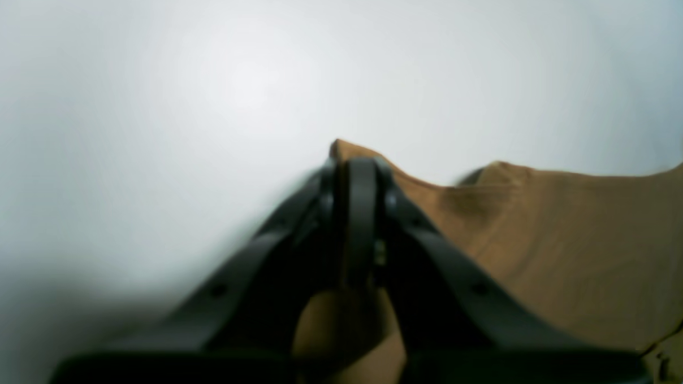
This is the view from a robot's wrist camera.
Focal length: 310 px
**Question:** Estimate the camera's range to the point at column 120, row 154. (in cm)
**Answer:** I'd estimate 9.8 cm.

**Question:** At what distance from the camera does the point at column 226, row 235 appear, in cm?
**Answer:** About 11.2 cm from the camera.

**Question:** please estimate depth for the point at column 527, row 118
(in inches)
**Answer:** Roughly 6.9 in.

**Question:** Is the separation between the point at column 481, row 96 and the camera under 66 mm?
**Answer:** Nope.

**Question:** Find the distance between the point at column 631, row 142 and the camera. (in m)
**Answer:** 0.227 m.

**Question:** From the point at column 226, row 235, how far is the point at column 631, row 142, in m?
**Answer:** Just about 0.294 m.

